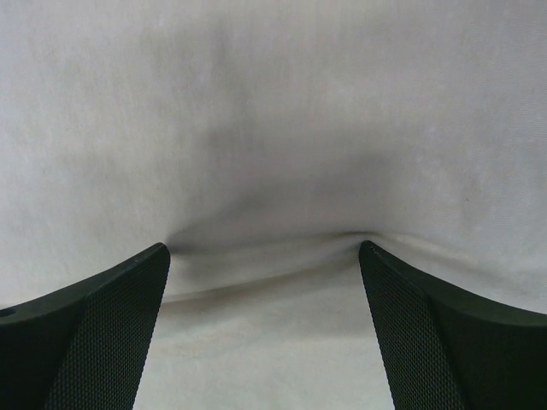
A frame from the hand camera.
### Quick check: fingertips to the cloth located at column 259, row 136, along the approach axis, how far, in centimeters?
2.6 cm.

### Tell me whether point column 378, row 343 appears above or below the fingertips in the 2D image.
Below.

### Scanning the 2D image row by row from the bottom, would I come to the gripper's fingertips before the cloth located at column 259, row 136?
Yes.

